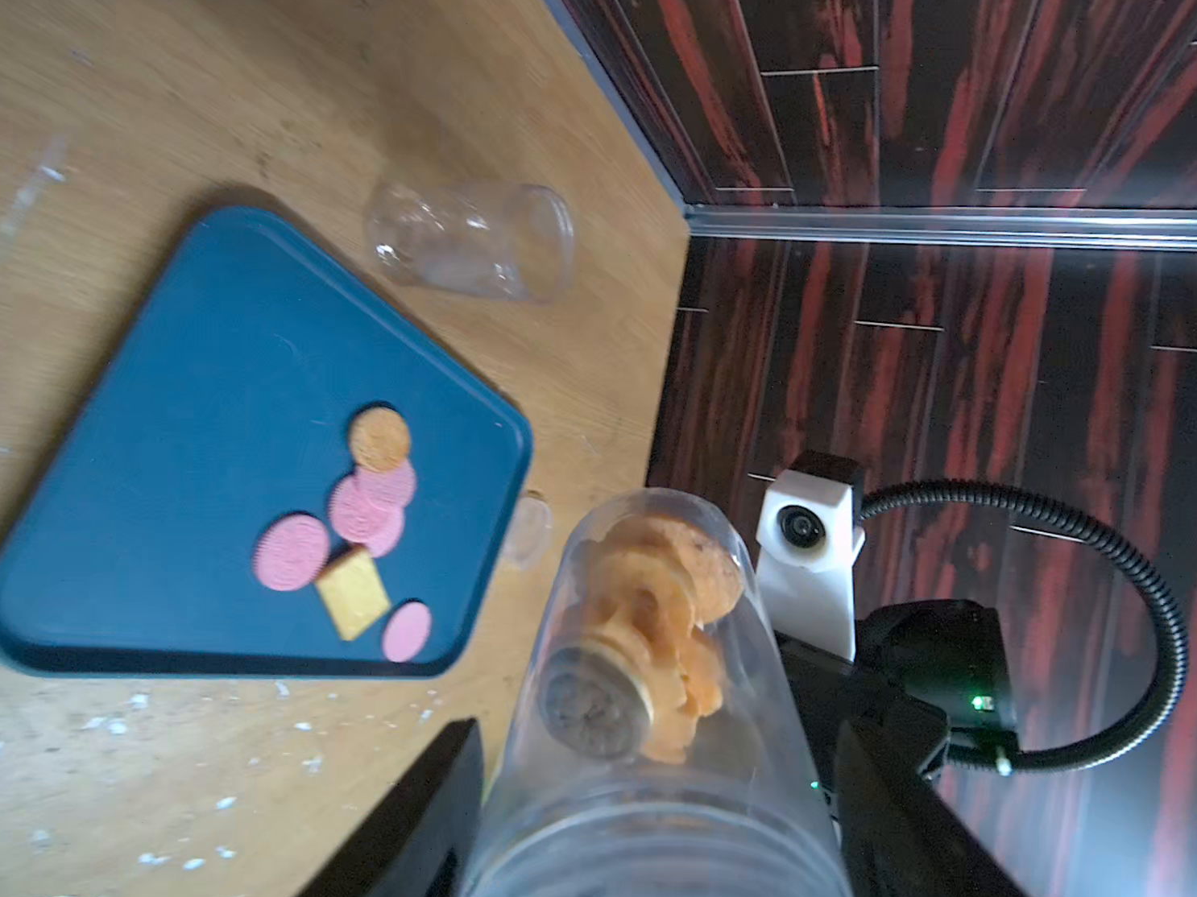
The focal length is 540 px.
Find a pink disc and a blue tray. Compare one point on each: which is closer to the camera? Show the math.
Pink disc: at (296, 542), depth ~ 32.9 cm
Blue tray: at (263, 347), depth ~ 29.9 cm
Depths: 29.9 < 32.9
Answer: blue tray
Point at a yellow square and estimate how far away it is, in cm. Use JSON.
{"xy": [349, 585], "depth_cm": 36.2}
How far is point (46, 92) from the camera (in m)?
0.214
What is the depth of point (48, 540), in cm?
23.0
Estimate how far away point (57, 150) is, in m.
0.218
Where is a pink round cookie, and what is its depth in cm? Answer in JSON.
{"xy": [370, 525], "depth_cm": 36.9}
